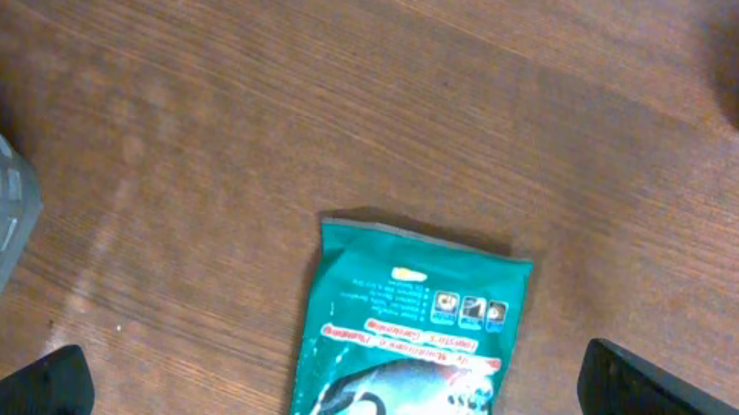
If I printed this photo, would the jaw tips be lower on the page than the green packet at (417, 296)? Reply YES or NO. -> YES.
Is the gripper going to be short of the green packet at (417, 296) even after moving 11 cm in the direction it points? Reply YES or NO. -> YES.
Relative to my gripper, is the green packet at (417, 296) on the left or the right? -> Right.
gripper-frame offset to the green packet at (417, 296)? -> 5.0 cm right, 12.3 cm down, 18.3 cm forward.
